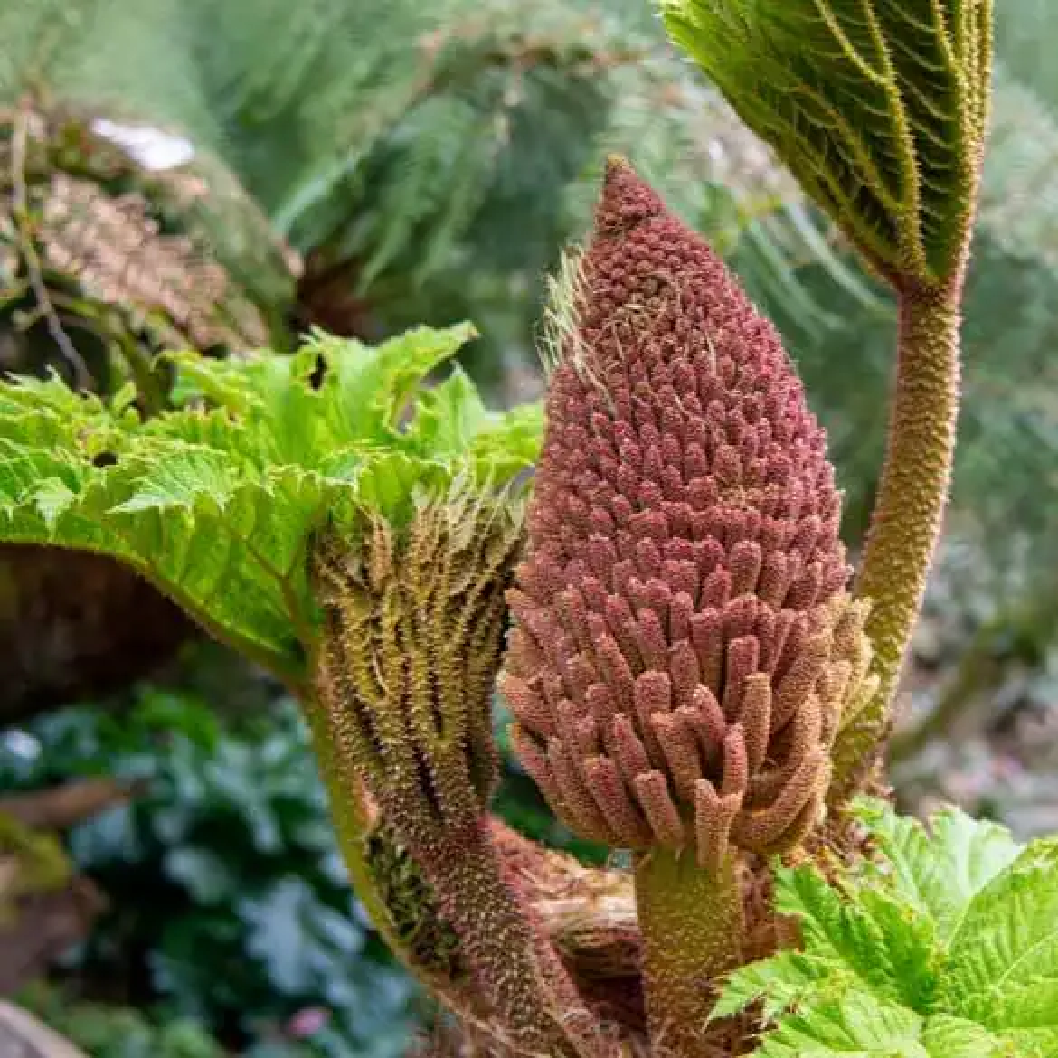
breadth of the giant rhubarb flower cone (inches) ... 5.6
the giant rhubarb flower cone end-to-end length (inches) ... 15.1
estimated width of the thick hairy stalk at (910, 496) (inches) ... 1.2
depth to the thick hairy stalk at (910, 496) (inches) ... 37.0
